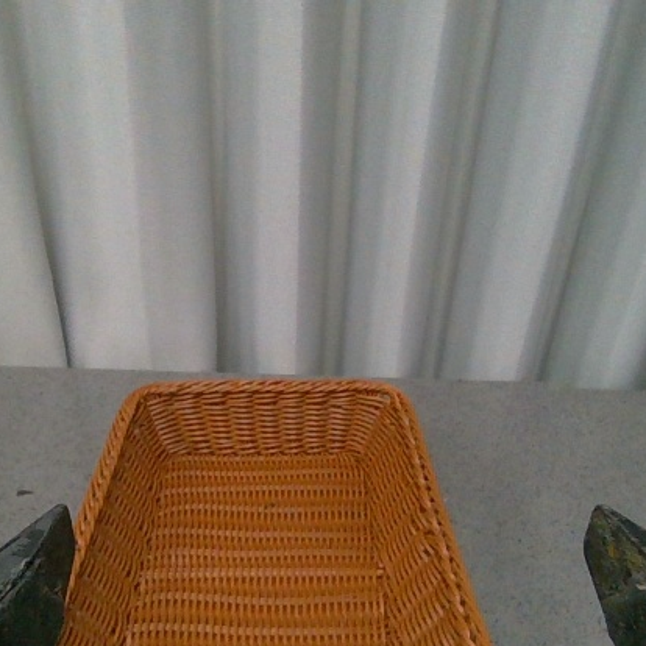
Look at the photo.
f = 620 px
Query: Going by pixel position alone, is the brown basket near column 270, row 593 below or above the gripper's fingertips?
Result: below
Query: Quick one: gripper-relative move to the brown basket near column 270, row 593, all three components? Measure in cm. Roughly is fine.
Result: 1 cm left, 27 cm down and 22 cm forward
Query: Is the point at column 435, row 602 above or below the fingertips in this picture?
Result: below
